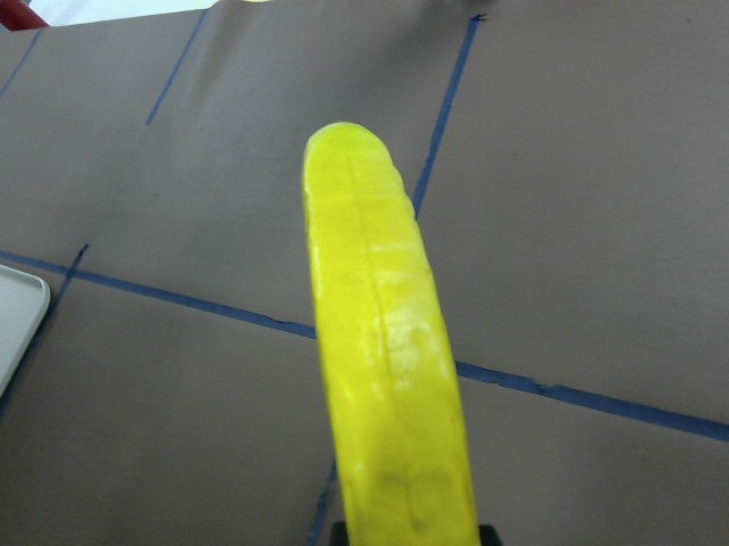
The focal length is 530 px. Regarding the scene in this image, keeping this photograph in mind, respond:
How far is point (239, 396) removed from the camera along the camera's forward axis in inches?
17.79

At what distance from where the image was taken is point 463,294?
40.9 centimetres

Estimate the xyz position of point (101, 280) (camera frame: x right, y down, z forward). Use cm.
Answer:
(-29.2, 1.0, 58.3)

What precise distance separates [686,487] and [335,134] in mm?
300

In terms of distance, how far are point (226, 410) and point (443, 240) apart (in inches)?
9.23

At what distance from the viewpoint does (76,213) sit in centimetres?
65.3

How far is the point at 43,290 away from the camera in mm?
602

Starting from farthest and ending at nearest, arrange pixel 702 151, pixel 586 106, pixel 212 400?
pixel 212 400, pixel 586 106, pixel 702 151

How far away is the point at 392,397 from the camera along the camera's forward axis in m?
0.11

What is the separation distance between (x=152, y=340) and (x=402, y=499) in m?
0.47

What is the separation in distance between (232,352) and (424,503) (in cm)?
39.0

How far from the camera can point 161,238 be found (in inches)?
22.56

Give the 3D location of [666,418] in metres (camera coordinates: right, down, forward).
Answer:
(0.185, 0.091, 0.324)

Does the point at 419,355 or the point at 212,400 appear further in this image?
the point at 212,400

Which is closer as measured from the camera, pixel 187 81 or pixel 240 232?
pixel 240 232

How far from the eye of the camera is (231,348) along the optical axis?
475 mm

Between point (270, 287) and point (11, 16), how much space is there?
1.01 meters

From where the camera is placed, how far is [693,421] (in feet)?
1.04

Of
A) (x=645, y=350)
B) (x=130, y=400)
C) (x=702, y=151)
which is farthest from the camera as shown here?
(x=130, y=400)

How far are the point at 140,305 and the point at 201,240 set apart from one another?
0.09 m

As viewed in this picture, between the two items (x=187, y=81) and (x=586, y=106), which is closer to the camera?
(x=586, y=106)

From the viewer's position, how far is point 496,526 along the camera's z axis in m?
0.34

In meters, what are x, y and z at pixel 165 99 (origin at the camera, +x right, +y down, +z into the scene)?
(-0.257, -0.221, 0.676)
